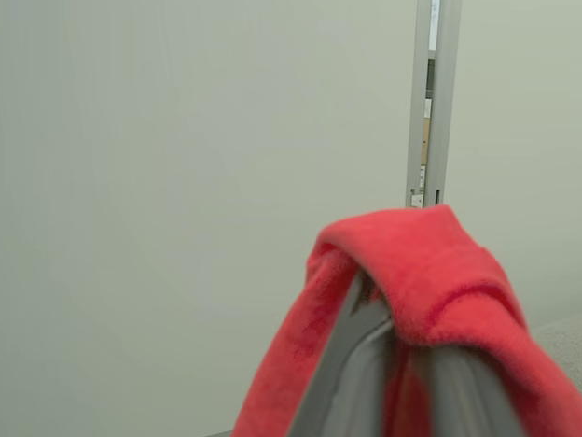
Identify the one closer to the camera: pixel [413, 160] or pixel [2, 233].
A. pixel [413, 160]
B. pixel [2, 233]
B.
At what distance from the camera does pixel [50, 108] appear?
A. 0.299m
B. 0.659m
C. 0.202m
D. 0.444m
B.
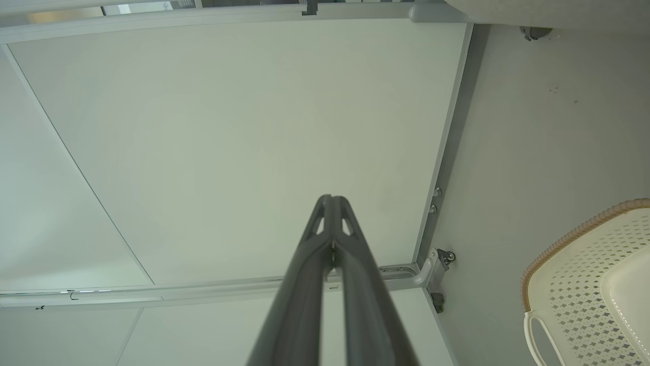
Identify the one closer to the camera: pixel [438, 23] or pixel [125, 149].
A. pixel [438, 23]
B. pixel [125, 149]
A.
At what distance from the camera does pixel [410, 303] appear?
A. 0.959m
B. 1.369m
A.
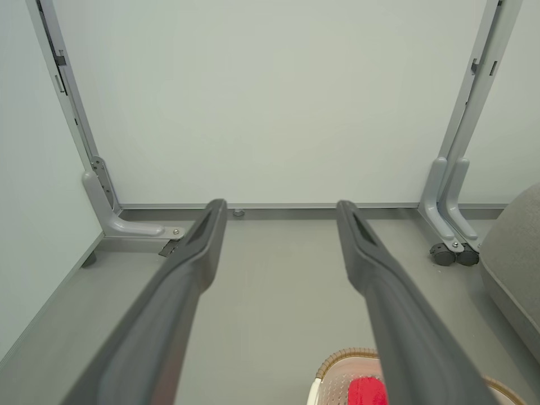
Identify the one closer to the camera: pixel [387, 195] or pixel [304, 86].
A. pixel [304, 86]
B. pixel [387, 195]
A.
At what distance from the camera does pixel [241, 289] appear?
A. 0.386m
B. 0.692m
B.
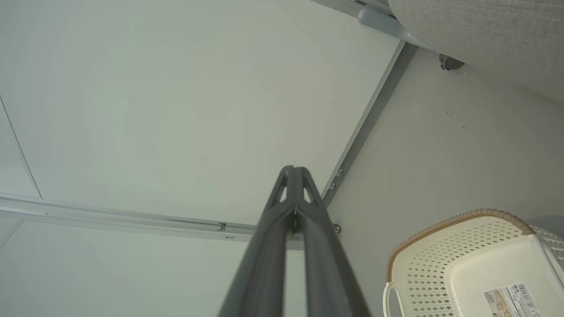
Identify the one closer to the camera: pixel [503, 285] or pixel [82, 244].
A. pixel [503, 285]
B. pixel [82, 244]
A.
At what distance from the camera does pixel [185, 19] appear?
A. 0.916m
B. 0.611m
B.
